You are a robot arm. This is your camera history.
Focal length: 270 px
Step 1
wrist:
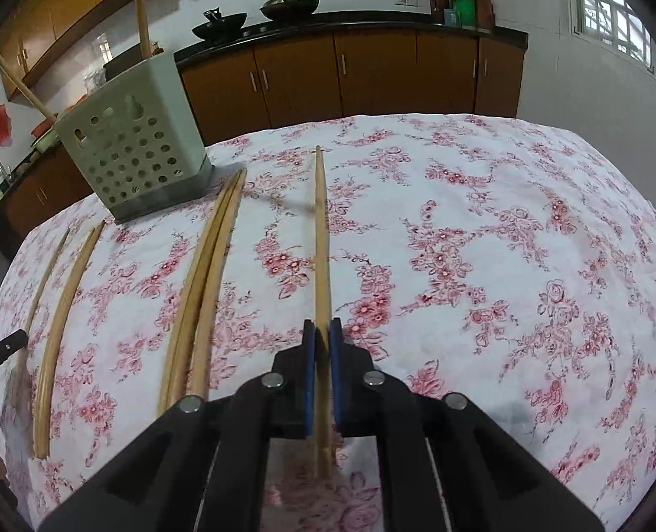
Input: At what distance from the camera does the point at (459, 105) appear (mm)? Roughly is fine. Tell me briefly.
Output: Close to 1165 mm.
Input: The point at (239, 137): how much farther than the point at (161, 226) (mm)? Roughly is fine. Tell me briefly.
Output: 93 mm more distance.
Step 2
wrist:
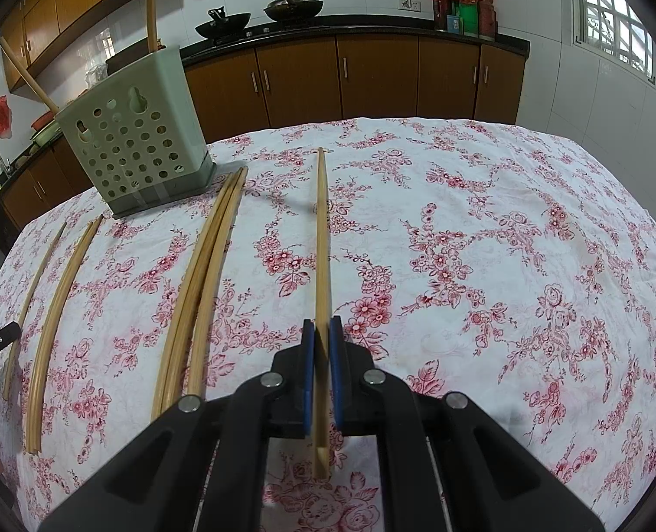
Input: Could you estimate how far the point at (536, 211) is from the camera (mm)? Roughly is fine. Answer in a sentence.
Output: The point at (536, 211) sits about 177 mm away.
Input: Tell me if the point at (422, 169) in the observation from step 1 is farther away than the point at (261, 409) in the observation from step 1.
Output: Yes.
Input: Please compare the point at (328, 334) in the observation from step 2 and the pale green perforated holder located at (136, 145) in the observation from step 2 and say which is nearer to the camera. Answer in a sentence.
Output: The point at (328, 334) in the observation from step 2 is the nearer one.
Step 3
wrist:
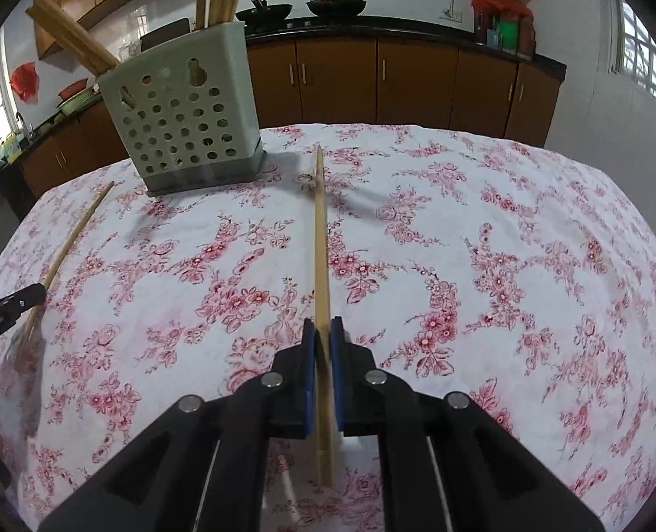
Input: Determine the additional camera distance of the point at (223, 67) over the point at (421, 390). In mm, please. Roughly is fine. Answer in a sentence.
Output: The point at (223, 67) is farther by 31 mm.
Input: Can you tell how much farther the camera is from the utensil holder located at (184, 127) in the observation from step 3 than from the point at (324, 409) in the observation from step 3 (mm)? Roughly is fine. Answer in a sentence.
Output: The utensil holder located at (184, 127) in the observation from step 3 sits 73 mm further back.
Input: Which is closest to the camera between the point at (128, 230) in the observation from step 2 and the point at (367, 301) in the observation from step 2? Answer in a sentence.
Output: It's the point at (367, 301) in the observation from step 2.
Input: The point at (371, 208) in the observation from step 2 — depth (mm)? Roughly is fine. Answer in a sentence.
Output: The point at (371, 208) in the observation from step 2 sits about 189 mm away.
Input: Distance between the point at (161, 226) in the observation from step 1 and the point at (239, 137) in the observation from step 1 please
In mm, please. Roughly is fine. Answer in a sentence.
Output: It comes to 163 mm.
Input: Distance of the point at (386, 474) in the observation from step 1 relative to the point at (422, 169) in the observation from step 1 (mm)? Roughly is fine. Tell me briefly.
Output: Somewhere around 229 mm.
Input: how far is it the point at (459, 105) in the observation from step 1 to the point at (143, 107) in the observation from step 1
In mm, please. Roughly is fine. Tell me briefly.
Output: 1562 mm
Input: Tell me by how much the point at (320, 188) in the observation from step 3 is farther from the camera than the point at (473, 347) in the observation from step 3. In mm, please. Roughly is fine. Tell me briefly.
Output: Roughly 81 mm.
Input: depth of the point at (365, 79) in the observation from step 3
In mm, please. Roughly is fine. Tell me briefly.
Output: Roughly 1030 mm from the viewpoint.
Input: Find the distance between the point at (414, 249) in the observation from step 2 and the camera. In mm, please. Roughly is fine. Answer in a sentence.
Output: The camera is 160 mm from the point at (414, 249) in the observation from step 2.
